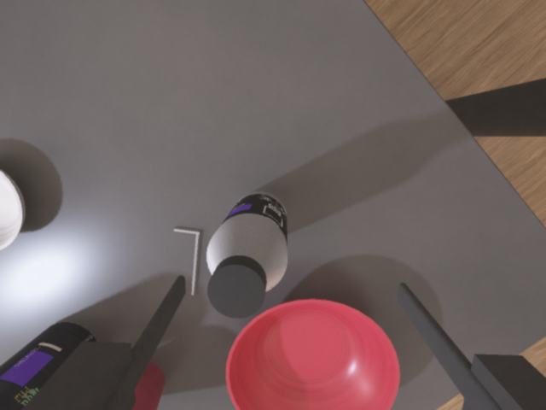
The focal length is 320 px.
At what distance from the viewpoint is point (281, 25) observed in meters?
0.272

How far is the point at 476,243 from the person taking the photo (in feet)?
1.003

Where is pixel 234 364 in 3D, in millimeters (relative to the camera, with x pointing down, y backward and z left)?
(150, -298, 37)

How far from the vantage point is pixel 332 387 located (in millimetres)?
334

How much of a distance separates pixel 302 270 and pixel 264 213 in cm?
11.8

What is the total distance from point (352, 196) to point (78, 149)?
26.6 centimetres

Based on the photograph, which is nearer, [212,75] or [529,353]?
[212,75]

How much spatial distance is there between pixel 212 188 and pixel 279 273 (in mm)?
137

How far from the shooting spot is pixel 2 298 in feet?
1.112

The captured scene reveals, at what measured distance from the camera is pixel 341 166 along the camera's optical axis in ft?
0.968

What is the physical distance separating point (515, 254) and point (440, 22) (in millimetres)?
779

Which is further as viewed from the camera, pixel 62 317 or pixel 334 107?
pixel 62 317

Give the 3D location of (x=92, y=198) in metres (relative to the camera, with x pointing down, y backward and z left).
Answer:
(-0.006, -0.311, 0.178)

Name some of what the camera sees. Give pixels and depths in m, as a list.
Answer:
- bottle (247,254): 0.176 m
- can (38,362): 0.281 m
- bowl (312,360): 0.335 m
- hex key (195,254): 0.316 m

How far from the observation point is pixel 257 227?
196 mm

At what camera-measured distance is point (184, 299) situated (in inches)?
13.01

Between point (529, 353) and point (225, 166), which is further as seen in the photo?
point (529, 353)

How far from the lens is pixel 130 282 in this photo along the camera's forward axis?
0.329m
